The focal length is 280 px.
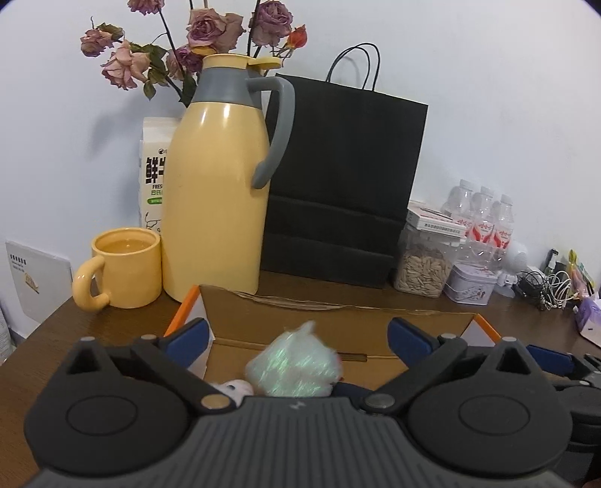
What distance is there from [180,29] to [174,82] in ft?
0.716

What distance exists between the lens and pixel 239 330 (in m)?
0.282

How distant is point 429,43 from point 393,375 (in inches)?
24.23

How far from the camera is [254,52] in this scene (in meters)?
0.357

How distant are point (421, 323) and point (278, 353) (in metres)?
0.188

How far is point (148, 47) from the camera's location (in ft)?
1.021

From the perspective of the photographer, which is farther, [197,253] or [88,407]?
[197,253]

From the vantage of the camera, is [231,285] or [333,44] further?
[333,44]

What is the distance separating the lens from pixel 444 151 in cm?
50.8

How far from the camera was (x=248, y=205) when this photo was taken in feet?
1.036

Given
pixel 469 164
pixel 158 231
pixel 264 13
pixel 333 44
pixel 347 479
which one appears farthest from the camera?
pixel 469 164

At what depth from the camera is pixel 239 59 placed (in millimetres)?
261

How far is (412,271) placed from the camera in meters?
0.464

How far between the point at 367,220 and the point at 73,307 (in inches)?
17.99

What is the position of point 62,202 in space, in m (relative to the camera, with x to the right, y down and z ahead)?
(-0.651, -0.133, 0.560)

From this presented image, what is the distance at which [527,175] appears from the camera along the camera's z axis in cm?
50.9

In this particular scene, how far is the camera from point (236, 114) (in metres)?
0.281

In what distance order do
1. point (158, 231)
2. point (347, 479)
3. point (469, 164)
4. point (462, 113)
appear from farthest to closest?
point (469, 164) → point (462, 113) → point (158, 231) → point (347, 479)

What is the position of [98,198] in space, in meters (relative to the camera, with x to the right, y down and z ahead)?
(-0.496, -0.130, 0.558)

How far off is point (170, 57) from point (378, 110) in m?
0.349

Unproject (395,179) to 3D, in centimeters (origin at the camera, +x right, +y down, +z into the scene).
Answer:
(15.5, -11.3, 42.1)

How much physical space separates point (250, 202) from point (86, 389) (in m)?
0.283

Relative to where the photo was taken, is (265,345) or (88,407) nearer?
(88,407)
